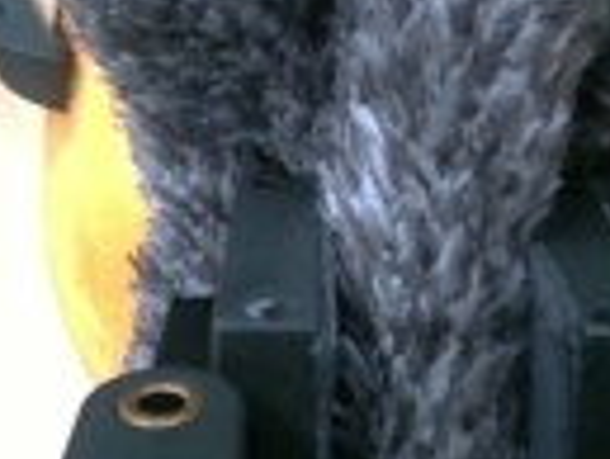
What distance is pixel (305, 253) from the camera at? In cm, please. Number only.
8
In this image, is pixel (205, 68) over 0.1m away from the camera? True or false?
false
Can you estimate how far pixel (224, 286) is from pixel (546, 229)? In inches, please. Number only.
1
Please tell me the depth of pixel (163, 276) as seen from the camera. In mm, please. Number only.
91
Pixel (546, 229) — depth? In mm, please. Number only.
81
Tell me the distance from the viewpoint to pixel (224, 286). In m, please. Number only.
0.07
